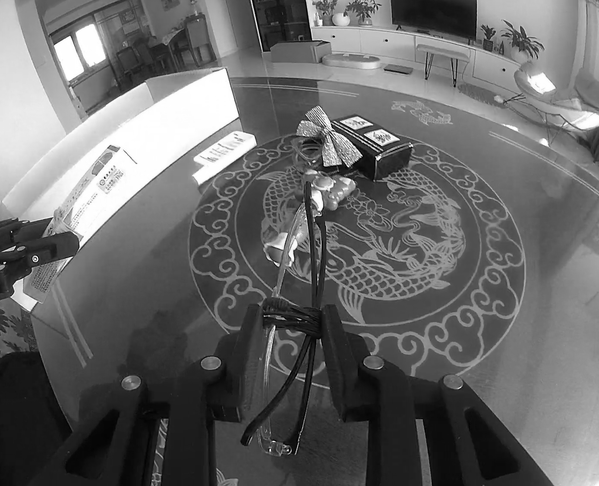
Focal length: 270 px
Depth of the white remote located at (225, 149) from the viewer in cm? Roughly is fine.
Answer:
33 cm
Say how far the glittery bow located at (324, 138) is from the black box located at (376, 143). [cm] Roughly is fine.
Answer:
6 cm
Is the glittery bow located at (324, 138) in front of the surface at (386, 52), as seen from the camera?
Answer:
yes
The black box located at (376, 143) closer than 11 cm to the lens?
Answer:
no
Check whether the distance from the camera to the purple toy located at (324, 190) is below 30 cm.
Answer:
yes
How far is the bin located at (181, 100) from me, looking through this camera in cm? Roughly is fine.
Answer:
33 cm
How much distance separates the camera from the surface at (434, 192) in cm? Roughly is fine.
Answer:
26 cm
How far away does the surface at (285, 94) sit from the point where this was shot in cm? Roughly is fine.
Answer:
48 cm
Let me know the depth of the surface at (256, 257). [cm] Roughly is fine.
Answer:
23 cm
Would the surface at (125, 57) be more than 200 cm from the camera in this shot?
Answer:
yes
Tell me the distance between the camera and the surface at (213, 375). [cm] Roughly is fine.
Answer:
7 cm
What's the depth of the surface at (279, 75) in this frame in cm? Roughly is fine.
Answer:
223 cm
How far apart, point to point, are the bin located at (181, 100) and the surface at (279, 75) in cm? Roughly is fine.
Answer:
238 cm
